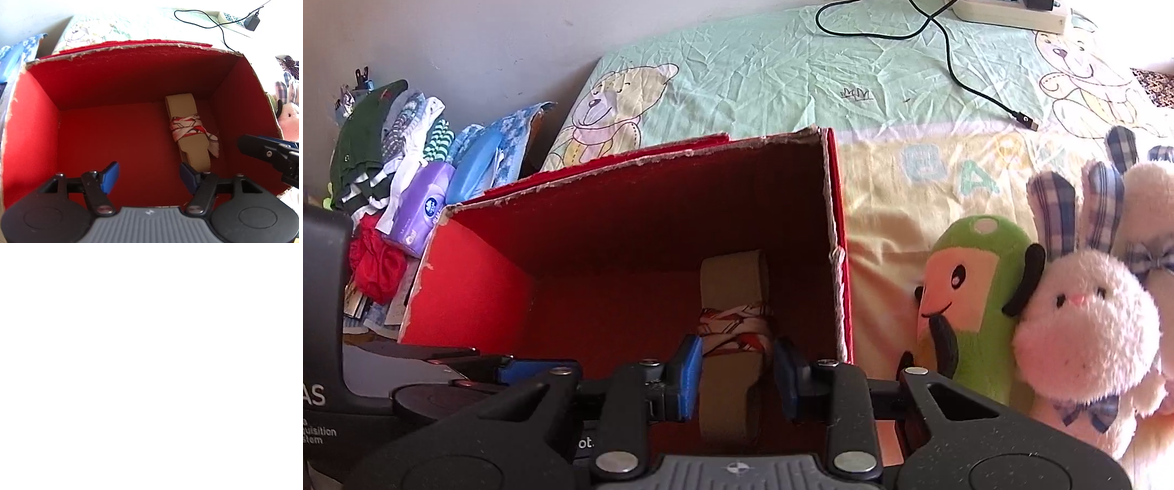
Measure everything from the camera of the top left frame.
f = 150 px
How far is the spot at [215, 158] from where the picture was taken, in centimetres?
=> The range from the camera to the spot at [215, 158] is 22.8 cm.
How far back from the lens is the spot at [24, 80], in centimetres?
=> In this image, the depth of the spot at [24, 80] is roughly 12.9 cm.
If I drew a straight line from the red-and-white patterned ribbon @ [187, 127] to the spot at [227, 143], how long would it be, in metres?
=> The direct distance between the red-and-white patterned ribbon @ [187, 127] and the spot at [227, 143] works out to 0.080 m.
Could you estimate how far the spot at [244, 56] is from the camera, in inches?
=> The z-distance from the camera to the spot at [244, 56] is 6.6 in.
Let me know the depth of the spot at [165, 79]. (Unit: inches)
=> In this image, the depth of the spot at [165, 79] is roughly 8.3 in.
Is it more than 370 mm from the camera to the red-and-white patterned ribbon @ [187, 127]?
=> No
